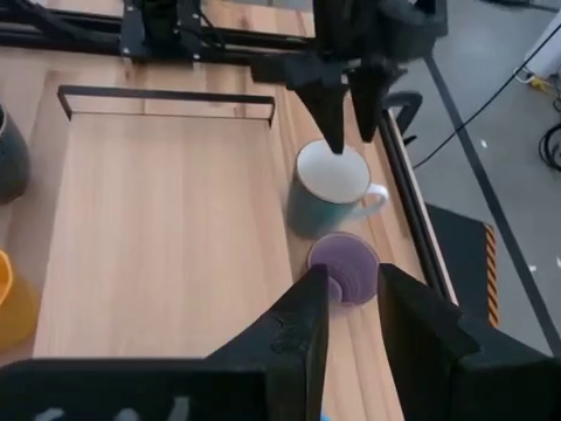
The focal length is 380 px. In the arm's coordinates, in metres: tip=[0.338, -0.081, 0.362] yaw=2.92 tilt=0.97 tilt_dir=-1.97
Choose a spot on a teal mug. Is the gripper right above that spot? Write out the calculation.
Teal mug: at (330, 185)
Going straight down, the gripper lands at: (262, 394)
Error right in the image ~ 0.063 m
Error up in the image ~ 0.230 m
Image right, in the arm's axes = (cos(yaw), sin(yaw)) = (cos(2.92), sin(2.92)) = (-0.976, 0.220)
Image up, in the arm's axes = (-sin(yaw), cos(yaw)) = (-0.220, -0.976)
Move = error right * image right + error up * image up = 0.063 * (-0.976, 0.220) + 0.230 * (-0.220, -0.976) = (-0.112, -0.211) m
Target = tip + move = (0.338, -0.081) + (-0.112, -0.211) = (0.226, -0.292) m
Length of the move = sqrt((-0.112)**2 + (-0.211)**2) = 0.239 m
Lined up (within 0.02 m)? 0.239 >= 0.02, so no
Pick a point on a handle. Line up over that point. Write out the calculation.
Handle: at (376, 188)
Going straight down, the gripper lands at: (262, 394)
Error right in the image ~ 0.128 m
Error up in the image ~ 0.247 m
Image right, in the arm's axes = (cos(yaw), sin(yaw)) = (cos(2.92), sin(2.92)) = (-0.976, 0.220)
Image up, in the arm's axes = (-sin(yaw), cos(yaw)) = (-0.220, -0.976)
Move = error right * image right + error up * image up = 0.128 * (-0.976, 0.220) + 0.247 * (-0.220, -0.976) = (-0.179, -0.213) m
Target = tip + move = (0.338, -0.081) + (-0.179, -0.213) = (0.159, -0.294) m
Length of the move = sqrt((-0.179)**2 + (-0.213)**2) = 0.278 m
Lined up before the move (within 0.02 m)? 0.278 >= 0.02, so no
